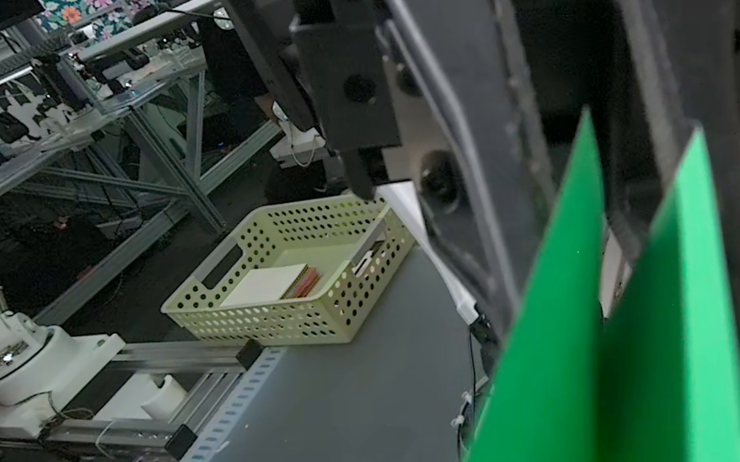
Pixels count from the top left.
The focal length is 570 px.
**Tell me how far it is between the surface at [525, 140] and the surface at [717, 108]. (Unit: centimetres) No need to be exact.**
Around 3 cm.

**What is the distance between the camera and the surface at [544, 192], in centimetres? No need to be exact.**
Roughly 7 cm from the viewpoint.

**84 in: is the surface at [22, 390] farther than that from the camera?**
no

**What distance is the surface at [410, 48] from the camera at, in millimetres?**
89 mm, roughly.

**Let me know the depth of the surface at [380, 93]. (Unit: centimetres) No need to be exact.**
Approximately 12 cm.

